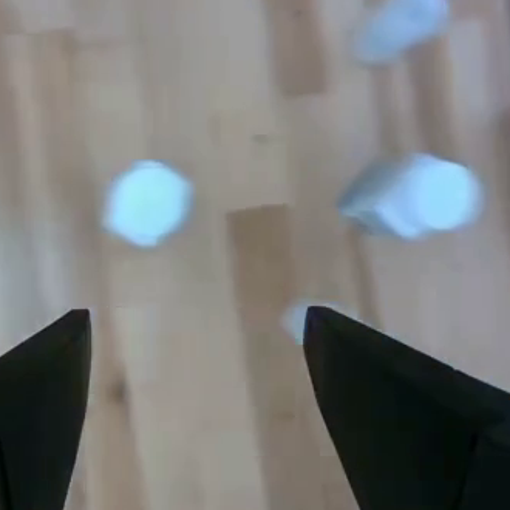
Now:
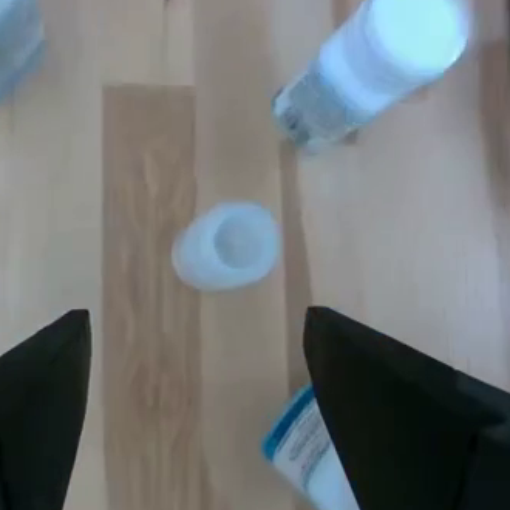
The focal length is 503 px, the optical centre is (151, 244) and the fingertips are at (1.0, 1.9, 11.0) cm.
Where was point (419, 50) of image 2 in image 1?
[441, 214]
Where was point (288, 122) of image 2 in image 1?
[355, 222]
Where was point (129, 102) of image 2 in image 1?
[243, 222]
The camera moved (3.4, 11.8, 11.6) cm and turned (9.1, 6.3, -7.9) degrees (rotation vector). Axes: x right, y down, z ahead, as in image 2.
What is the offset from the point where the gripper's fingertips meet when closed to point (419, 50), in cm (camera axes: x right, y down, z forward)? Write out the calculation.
In image 1: (441, 214)
Lens distortion: small
With the camera's turn undone = (441, 214) rotated by (-9.1, -6.3, 7.9) degrees = (370, 328)
Parallax in y = 328 − 50 = 278 px
Pixels from centre = 328 − 244 = 84 px
Depth = (focal length × move down − pixels from centre × move ahead) ÷ parallax = (503 × 11.8 − 84 × 11.6) ÷ 278 = (5935.4 − 974.4) ÷ 278 = 4961 ÷ 278 = 17.8 cm
Right of the camera ≈ 9.6 cm
Down from the camera ≈ -7.0 cm
Offset = (right, down, depth) − fingertips = (9.6, -7.0, 17.8) − (1.0, 1.9, 11.0) = (8.6, -8.9, 6.8) cm
Between the fingers? no
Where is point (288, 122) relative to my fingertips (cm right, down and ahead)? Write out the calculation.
In image 1: (355, 222)
Lens distortion: small
With the camera's turn undone = (355, 222) rotated by (-9.1, -6.3, 7.9) degrees = (290, 325)
Parallax in y = 325 − 122 = 203 px
Pixels from centre = 325 − 244 = 81 px
Depth = (focal length × move down − pixels from centre × move ahead) ÷ parallax = (503 × 11.8 − 81 × 11.6) ÷ 203 = (5935.4 − 939.6) ÷ 203 = 4995.8 ÷ 203 = 24.6 cm
Right of the camera = (x − centre x) × depth ÷ focal length = (288 − 151) × 24.6 ÷ 503 = 6.7 cm
Down from the camera = (y − centre y) × depth ÷ focal length = (122 − 244) × 24.6 ÷ 503 = -6.0 cm
Offset = (right, down, depth) − fingertips = (6.7, -6.0, 24.6) − (1.0, 1.9, 11.0) = (5.7, -7.9, 13.6) cm
Between the fingers? no
